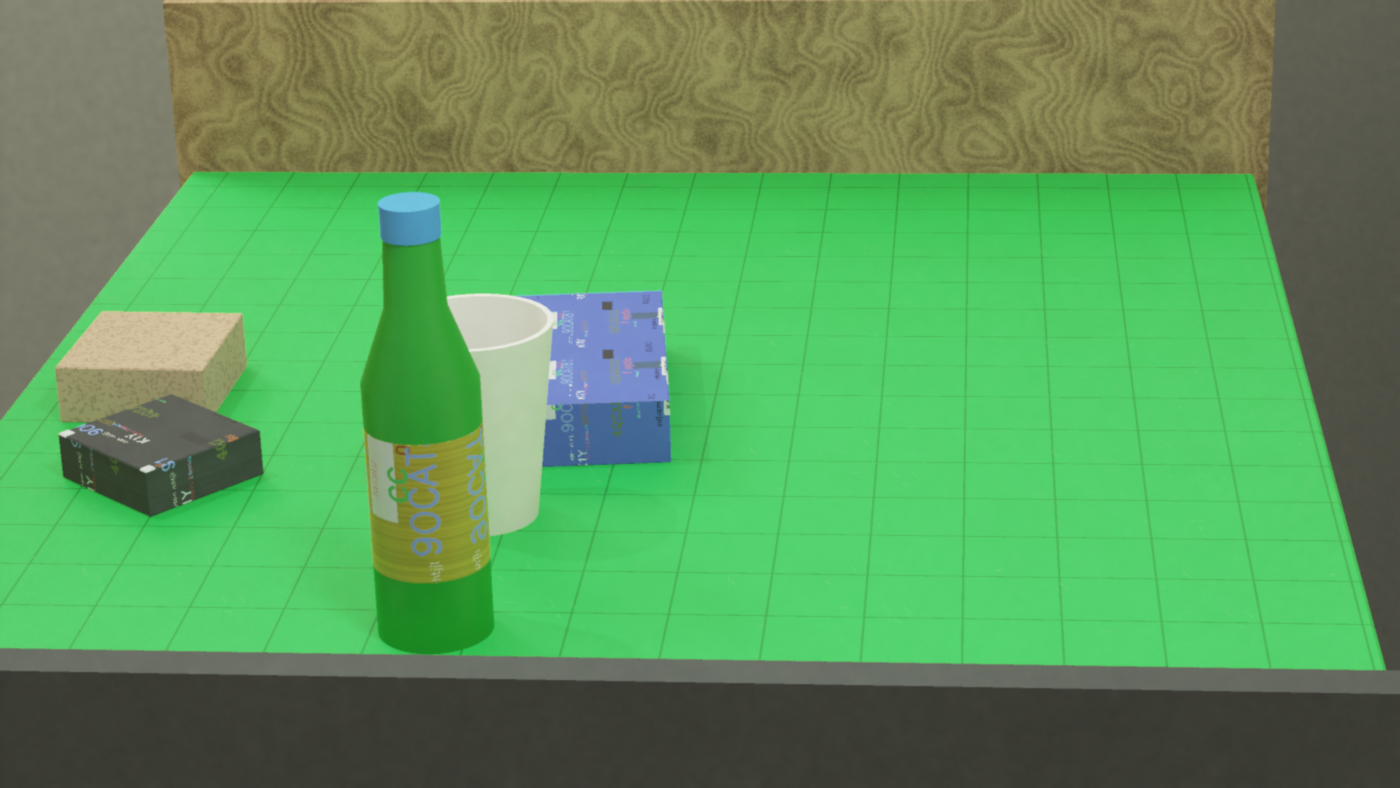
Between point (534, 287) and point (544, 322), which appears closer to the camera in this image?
point (544, 322)

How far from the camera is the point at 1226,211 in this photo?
7.064 feet

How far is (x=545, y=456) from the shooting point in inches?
69.16

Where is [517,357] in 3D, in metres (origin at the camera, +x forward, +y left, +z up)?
(1.629, 0.098, 0.020)

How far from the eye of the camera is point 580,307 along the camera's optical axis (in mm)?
1891

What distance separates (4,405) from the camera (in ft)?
13.635

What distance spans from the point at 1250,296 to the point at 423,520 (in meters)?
0.702

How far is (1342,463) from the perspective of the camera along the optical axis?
12.651ft

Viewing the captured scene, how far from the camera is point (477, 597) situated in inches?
60.73

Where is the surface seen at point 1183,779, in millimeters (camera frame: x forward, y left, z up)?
(1200, -191, -152)

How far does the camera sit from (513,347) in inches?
63.98

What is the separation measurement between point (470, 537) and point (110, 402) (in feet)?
1.293

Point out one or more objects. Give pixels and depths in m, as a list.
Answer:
- bottle (424, 448): 1.499 m

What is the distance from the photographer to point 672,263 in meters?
2.081

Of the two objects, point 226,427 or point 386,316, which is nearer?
point 386,316

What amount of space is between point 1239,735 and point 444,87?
3.924ft

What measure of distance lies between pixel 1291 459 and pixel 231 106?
0.909 meters

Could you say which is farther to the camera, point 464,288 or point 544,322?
point 464,288
